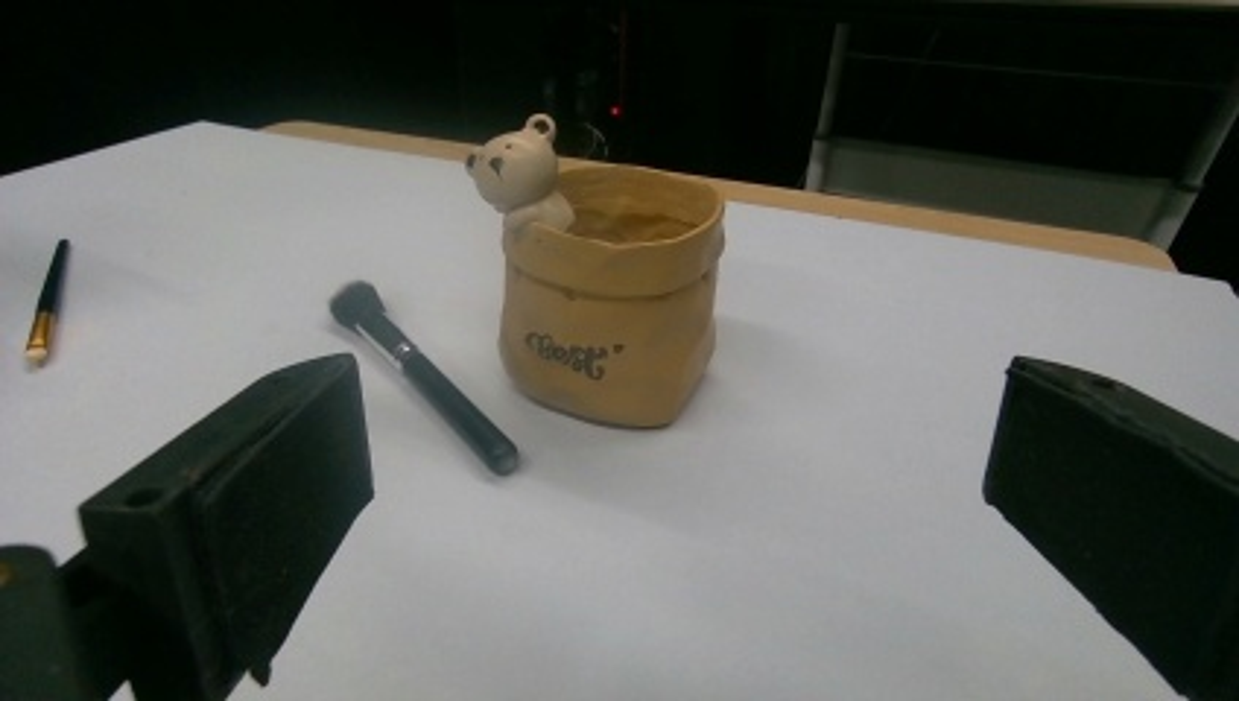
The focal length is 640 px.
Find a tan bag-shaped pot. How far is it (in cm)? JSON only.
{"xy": [609, 293], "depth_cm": 20.3}
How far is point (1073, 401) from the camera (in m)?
0.077
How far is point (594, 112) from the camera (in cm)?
199.2
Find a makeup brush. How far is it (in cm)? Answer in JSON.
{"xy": [357, 313], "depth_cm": 28.9}
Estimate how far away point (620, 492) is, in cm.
21.4
